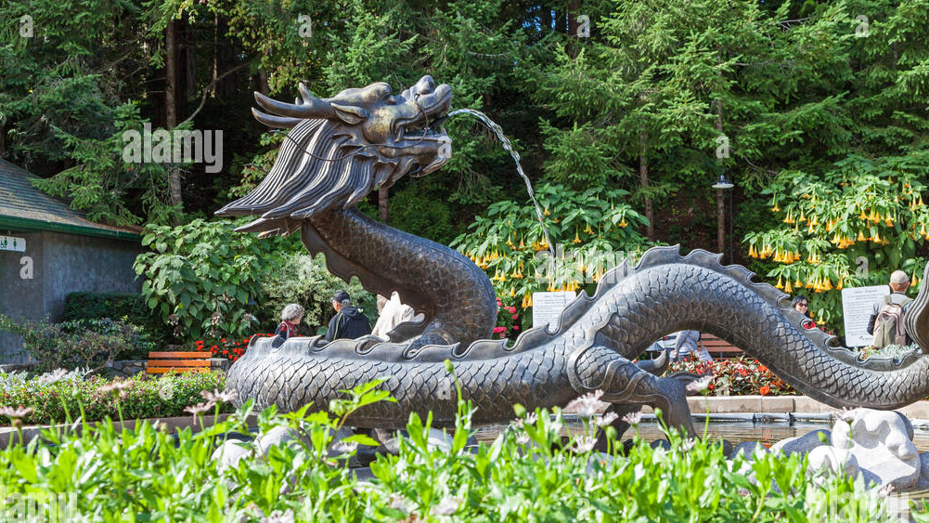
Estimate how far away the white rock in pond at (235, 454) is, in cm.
331.3
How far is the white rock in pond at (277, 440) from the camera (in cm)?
420.7
